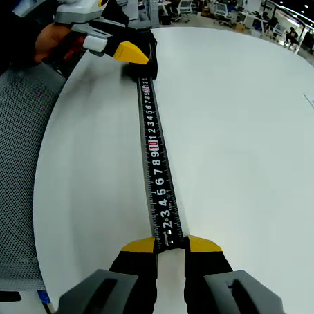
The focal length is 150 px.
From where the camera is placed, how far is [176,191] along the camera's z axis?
14.4cm

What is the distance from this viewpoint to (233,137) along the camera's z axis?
0.533ft

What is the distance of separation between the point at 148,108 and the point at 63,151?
0.441 feet

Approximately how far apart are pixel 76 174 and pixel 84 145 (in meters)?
0.04

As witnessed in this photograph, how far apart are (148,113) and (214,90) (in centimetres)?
11.8

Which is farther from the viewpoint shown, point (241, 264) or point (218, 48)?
point (218, 48)

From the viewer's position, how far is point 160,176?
0.13 m

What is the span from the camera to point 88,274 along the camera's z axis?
0.11 meters

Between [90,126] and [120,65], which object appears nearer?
[90,126]

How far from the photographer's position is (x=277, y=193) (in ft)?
0.42

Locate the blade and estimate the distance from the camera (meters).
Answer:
(157,162), 0.134 meters

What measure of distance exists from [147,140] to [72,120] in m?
0.15

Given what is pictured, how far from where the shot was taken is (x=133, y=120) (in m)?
0.19

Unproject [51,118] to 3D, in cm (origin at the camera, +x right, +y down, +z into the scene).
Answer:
(-20.0, -7.4, 21.7)

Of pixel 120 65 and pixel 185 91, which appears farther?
pixel 120 65

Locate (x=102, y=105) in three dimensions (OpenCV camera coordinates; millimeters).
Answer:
(-85, -78, 206)

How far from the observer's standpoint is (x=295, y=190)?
4.86 inches

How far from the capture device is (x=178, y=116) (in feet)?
0.60
